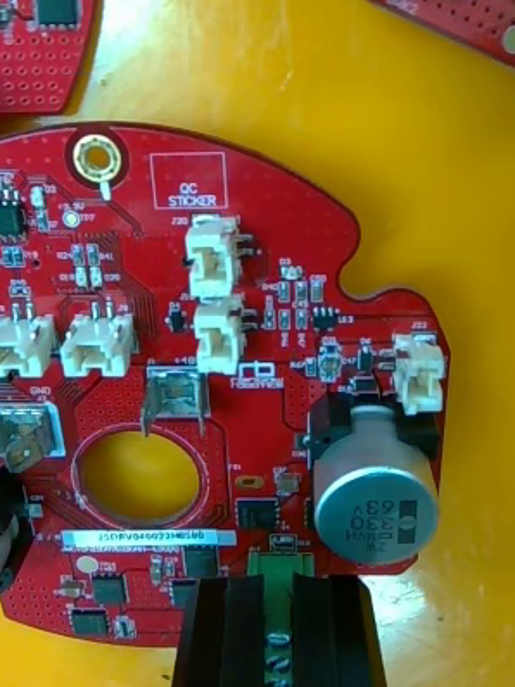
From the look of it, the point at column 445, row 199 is 9.8cm from the camera.
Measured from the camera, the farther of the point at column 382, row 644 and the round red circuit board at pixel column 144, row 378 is the point at column 382, row 644.
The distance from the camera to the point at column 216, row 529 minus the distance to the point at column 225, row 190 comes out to 2.2cm.
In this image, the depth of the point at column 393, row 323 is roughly 9.5cm.
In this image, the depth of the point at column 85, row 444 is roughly 10.3cm.
